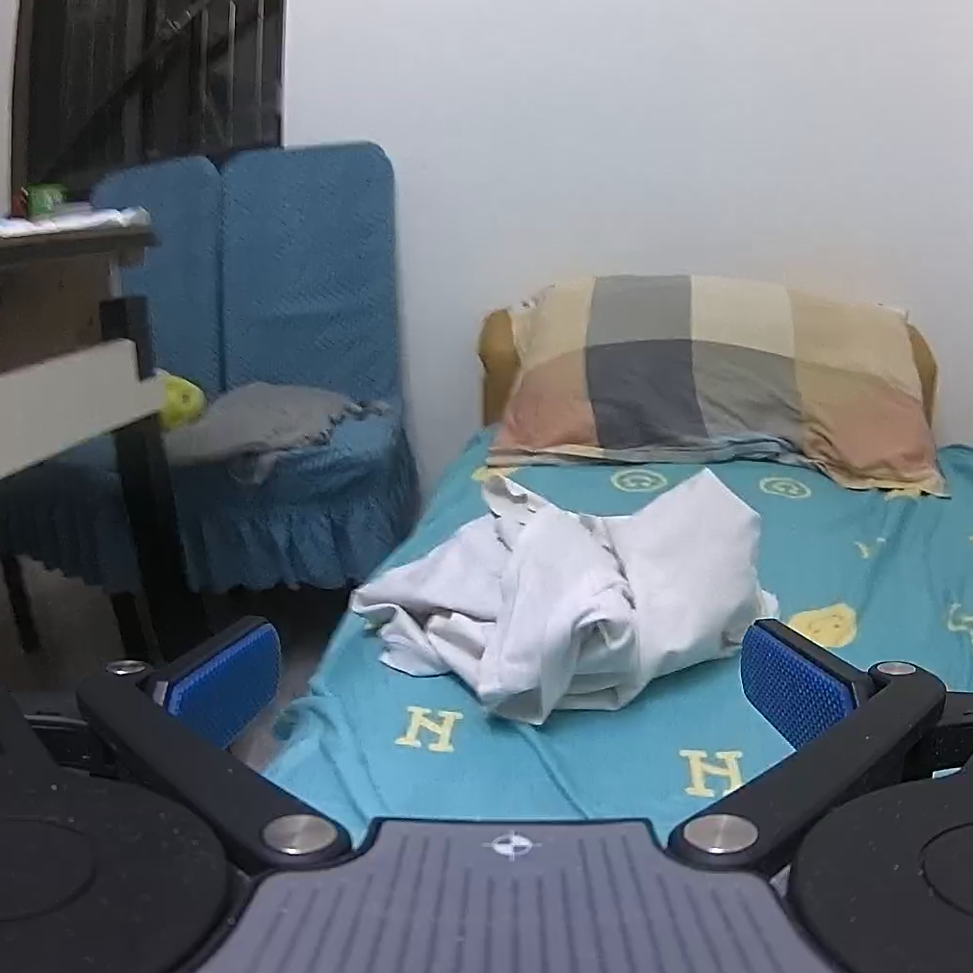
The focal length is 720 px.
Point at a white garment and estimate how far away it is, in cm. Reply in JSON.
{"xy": [545, 605], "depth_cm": 46.0}
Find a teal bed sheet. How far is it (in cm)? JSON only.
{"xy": [962, 583], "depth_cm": 66.2}
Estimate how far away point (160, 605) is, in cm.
79.5
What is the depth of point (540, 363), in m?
1.122
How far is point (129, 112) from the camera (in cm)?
140.2
